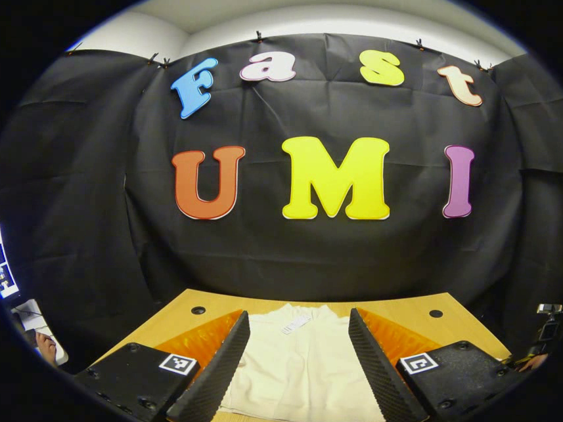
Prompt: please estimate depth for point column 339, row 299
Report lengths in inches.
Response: 26.8 inches

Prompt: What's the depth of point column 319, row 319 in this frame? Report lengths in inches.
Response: 21.8 inches

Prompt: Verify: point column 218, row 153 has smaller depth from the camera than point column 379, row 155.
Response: no

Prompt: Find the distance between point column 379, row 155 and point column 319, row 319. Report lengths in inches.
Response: 23.8 inches

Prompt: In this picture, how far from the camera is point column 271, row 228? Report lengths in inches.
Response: 27.0 inches

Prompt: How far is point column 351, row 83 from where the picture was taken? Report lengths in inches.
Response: 22.3 inches

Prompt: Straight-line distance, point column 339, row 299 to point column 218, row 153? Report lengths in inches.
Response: 29.2 inches

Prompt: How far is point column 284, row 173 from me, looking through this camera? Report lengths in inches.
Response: 25.7 inches

